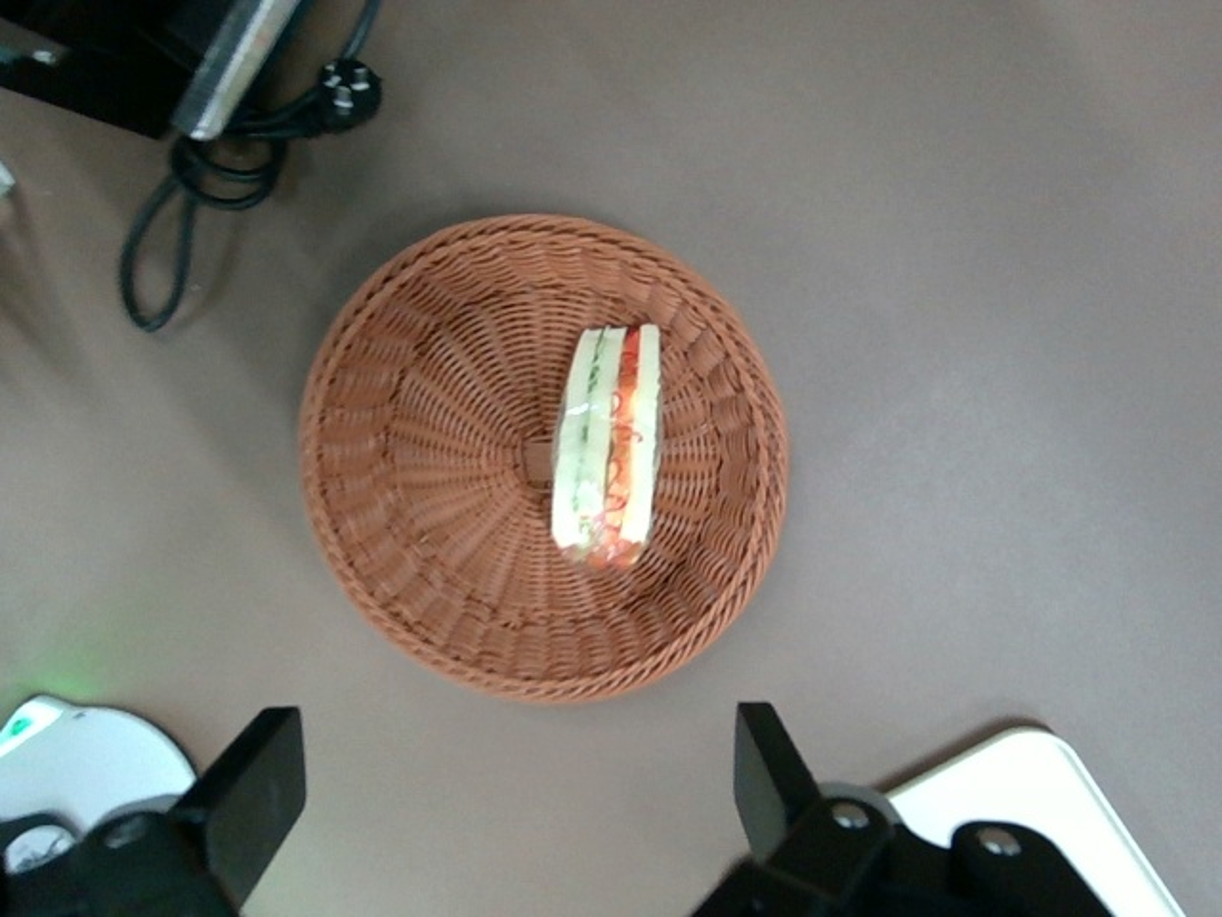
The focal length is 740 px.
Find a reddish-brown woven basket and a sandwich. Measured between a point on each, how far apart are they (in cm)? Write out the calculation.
Reddish-brown woven basket: at (421, 384), depth ≈ 47.2 cm
Sandwich: at (608, 444), depth ≈ 37.6 cm
Gap in the image plane ≈ 12.7 cm
Depth gap = 47.2 - 37.6 = 9.6 cm
Distance = √(gap in the image plane² + depth gap²) = √(12.7² + 9.6²) = 15.9 cm
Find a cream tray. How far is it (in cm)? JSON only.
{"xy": [1043, 786], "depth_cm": 49.7}
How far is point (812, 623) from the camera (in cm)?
49.5
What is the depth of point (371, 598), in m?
0.465
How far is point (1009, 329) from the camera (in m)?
0.442
